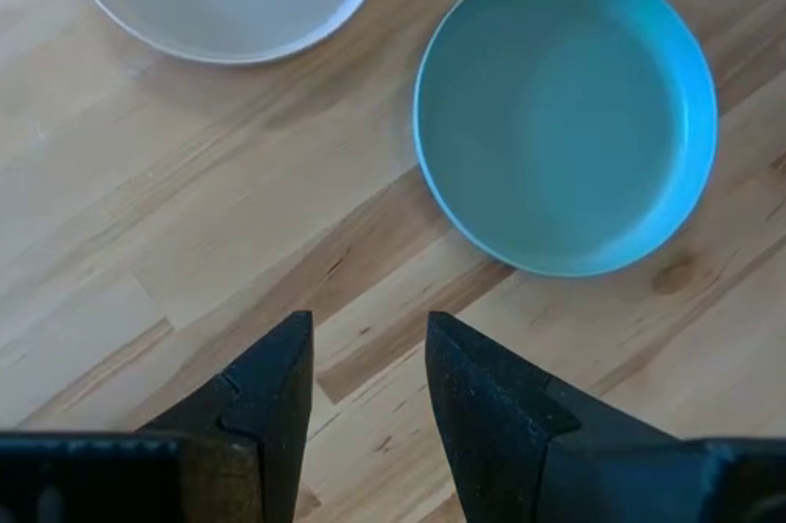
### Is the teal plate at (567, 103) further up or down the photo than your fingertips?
The teal plate at (567, 103) is further up in the photo.

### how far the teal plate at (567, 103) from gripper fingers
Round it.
Distance is 0.27 metres.

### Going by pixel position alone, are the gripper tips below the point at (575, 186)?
Yes.

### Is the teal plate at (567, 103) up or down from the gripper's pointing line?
Move the gripper up.

